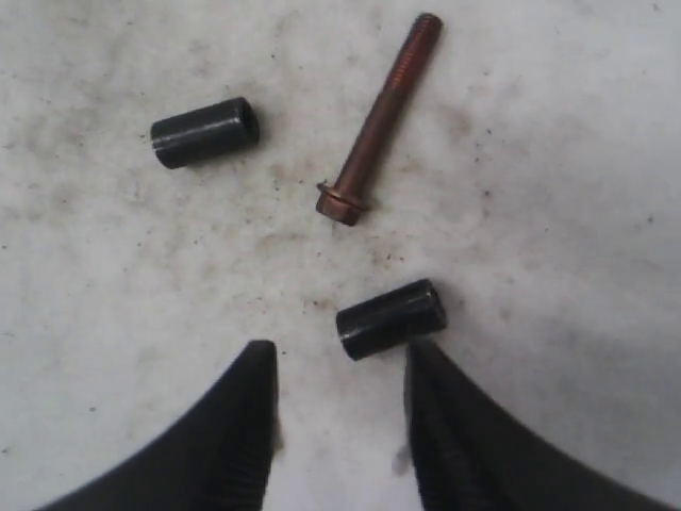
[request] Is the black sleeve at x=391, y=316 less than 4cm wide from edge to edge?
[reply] yes
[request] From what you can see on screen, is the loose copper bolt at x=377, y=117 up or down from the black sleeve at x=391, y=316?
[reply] up
